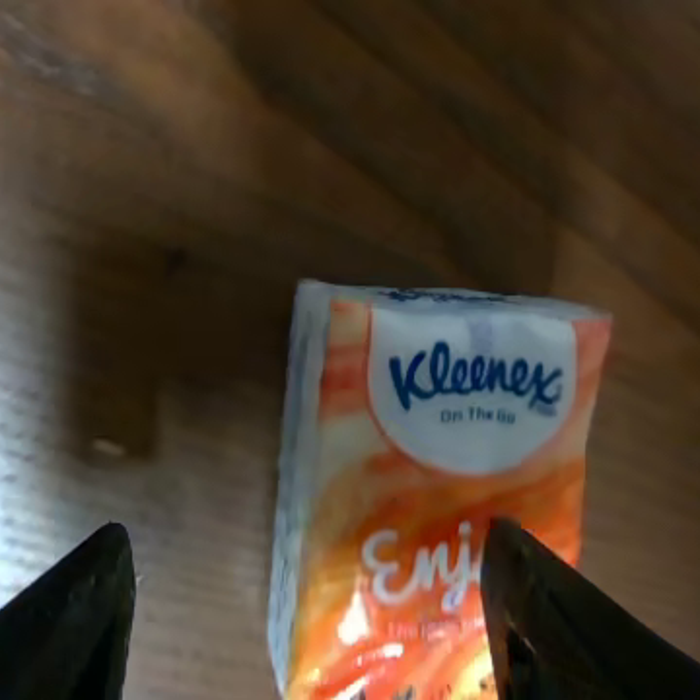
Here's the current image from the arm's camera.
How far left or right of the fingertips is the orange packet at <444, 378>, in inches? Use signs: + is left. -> -0.9
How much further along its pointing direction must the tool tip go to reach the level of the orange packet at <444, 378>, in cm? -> 1.4
